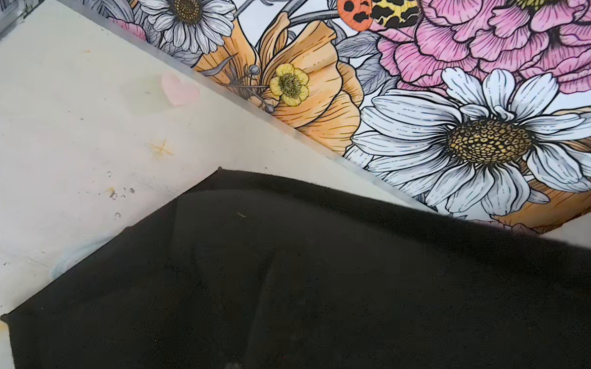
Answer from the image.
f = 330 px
Question: Is pixel [490, 148] farther from the camera than pixel [503, 6], or is it the other way around?
Answer: pixel [490, 148]

Question: How far is pixel [164, 137] from where the picture was taken? Answer in mm.
Answer: approx. 384 mm

Question: What's farther from the viewpoint: pixel [340, 152] or pixel [74, 23]?
Answer: pixel [340, 152]

Question: How far does the camera sit from pixel [34, 235]? Answer in mm.
Answer: approx. 267 mm

